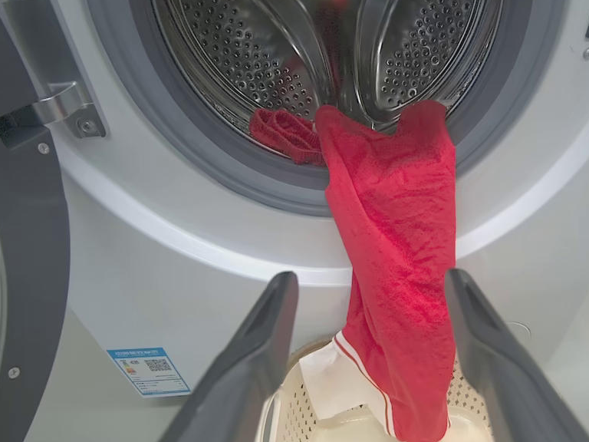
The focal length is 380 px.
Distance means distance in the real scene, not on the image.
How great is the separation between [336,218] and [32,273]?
207 millimetres

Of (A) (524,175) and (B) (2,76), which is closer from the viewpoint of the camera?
(B) (2,76)

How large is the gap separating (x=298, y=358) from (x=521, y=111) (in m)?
0.318

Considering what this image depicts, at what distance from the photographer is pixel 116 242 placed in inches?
13.62

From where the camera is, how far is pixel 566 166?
28.4cm

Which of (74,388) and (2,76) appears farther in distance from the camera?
(74,388)

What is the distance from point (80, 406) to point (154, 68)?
48.0 centimetres

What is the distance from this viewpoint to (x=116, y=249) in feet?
1.148

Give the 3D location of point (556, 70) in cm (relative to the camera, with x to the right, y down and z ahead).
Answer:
(19.5, -11.4, 25.2)

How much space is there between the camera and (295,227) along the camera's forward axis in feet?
1.150

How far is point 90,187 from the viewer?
0.321 meters

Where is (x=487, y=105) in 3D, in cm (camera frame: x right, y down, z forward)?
(15.1, -9.2, 27.5)

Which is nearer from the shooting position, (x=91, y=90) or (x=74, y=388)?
(x=91, y=90)

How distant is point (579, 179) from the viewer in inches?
11.08

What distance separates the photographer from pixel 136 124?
0.305 metres

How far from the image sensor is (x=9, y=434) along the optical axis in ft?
0.799

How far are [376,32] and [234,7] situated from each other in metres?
0.195

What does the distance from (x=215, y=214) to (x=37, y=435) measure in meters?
0.416

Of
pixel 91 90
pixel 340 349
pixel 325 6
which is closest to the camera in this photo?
pixel 91 90

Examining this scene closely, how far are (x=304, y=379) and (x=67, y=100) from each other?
32.1cm

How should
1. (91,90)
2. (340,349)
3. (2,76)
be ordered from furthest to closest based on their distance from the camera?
(340,349) → (91,90) → (2,76)

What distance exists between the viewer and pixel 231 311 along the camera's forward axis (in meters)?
0.392

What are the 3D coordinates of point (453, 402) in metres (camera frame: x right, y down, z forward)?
(0.201, 0.233, 0.434)
